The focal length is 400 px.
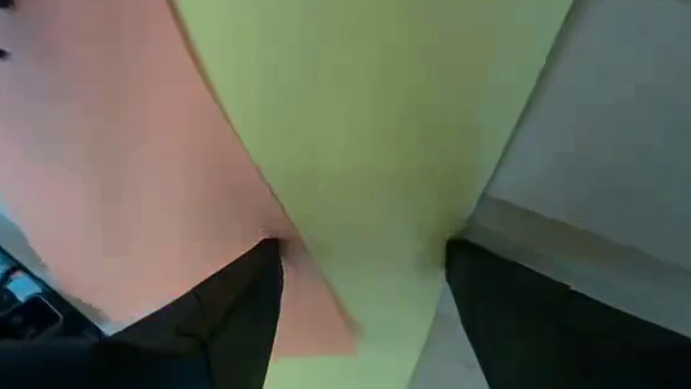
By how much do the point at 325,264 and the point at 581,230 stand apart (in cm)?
5.9

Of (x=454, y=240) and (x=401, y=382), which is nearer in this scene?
(x=454, y=240)

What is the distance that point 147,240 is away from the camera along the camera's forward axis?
14.3cm

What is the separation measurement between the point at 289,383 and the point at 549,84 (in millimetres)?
119

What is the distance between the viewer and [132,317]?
0.175m

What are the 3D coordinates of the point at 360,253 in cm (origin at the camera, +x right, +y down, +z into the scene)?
(0.4, 1.4, 9.8)

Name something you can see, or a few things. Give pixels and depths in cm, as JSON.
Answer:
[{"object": "yellow sheet", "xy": [374, 112], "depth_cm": 8.1}]

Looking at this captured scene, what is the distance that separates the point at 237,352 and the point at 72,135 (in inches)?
4.67

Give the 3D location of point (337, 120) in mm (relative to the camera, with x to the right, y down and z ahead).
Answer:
(-2, -16, 86)

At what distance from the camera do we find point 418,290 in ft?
0.307

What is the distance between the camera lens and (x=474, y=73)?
70 mm

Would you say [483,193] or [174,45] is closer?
[483,193]

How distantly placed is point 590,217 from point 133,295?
0.167 meters

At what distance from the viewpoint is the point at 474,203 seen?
7.9cm

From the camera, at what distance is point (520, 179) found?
0.236 feet

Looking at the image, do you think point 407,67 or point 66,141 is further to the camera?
point 66,141

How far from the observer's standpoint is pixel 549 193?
7.0 cm

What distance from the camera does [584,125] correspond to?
0.210ft
